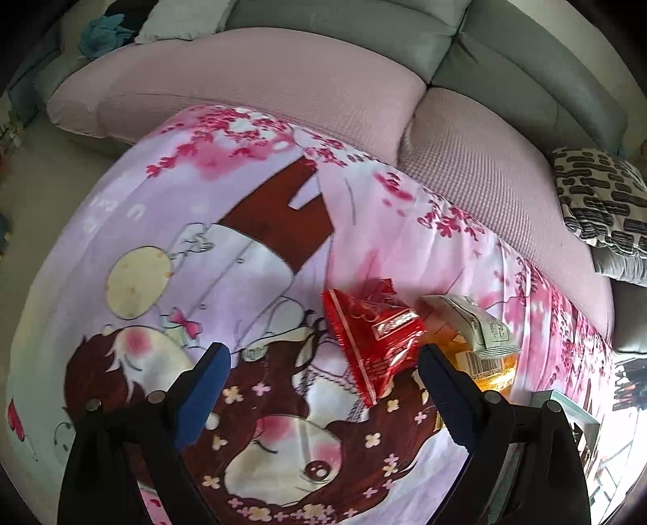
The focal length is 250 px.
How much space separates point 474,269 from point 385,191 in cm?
12.8

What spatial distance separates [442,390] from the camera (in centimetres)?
8.2

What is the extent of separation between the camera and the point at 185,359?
5.82 inches

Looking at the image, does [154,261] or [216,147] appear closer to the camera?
[154,261]

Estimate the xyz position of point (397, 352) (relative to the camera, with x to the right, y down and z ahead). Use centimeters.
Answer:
(4.4, 4.4, 13.8)

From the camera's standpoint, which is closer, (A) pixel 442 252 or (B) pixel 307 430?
(B) pixel 307 430

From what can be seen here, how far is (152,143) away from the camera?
8.19 inches

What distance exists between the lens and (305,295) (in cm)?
18.0

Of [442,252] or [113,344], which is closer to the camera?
[113,344]

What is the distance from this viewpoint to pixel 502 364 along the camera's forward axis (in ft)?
0.485

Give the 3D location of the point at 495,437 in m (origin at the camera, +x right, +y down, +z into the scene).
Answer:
(0.049, 0.046, 0.047)

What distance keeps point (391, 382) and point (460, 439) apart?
115mm

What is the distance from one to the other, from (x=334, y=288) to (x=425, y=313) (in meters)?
0.085

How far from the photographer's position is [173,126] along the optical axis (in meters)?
0.225

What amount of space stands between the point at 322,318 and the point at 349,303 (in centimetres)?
4.0

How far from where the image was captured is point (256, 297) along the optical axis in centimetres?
17.1

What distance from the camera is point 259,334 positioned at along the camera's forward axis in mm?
164

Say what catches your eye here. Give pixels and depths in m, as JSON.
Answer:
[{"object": "shiny red packet", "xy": [374, 343], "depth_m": 0.137}]
